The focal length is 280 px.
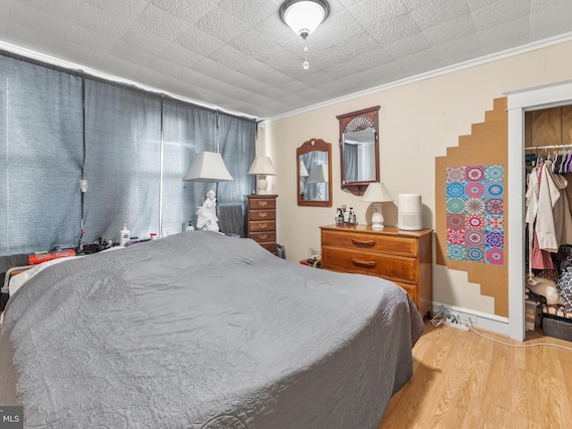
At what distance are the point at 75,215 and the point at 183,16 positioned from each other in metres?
1.85

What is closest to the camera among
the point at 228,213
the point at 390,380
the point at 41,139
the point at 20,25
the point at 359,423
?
the point at 359,423

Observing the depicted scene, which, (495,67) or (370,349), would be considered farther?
(495,67)

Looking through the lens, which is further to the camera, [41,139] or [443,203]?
[443,203]

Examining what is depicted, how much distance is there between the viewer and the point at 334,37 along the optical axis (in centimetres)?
210

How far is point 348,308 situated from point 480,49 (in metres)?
2.48

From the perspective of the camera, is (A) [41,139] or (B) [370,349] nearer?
(B) [370,349]

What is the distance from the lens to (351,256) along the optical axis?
290cm

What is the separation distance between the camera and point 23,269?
193 centimetres

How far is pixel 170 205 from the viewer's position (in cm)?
303

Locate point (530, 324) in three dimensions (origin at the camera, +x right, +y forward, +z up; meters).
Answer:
(2.12, 2.50, -0.96)

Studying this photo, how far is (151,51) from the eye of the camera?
223 cm

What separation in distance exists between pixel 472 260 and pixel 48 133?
3.90 m

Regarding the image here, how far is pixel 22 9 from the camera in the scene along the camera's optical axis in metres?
1.69

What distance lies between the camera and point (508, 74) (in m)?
2.43

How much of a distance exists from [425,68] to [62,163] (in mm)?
3409

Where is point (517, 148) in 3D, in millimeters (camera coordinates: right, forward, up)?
(1901, 2361, 548)

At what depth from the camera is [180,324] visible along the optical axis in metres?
1.18

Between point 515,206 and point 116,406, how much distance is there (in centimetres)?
296

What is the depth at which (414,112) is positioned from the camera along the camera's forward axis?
9.49ft

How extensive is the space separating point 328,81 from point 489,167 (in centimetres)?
171

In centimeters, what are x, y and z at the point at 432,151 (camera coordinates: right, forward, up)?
(145, 281, 63)

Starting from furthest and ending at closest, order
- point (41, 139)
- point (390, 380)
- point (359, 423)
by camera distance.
point (41, 139), point (390, 380), point (359, 423)
